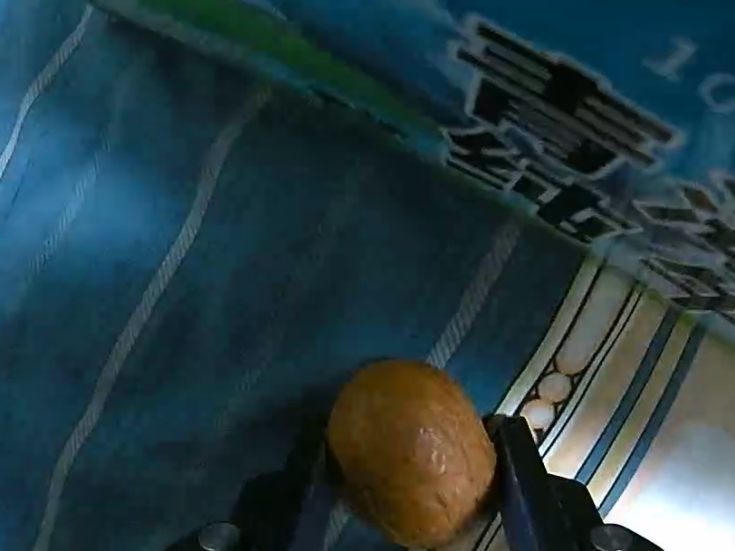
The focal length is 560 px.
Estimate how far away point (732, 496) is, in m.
0.117
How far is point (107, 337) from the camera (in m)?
0.118
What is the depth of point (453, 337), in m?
0.118
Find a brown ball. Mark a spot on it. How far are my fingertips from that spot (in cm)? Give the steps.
Where the fingertips would meet: at (416, 442), depth ≈ 12.9 cm
Brown ball: at (409, 443), depth ≈ 9.8 cm
Forward = object depth − fingertip depth = 9.8 − 12.9 = -3.1 cm
Right of the fingertips ≈ -0.1 cm
Down from the fingertips ≈ -0.9 cm
Distance = √(forward² + right² + down²) = √((-3.1)² + (-0.1)² + (-0.9)²) = 3.2 cm
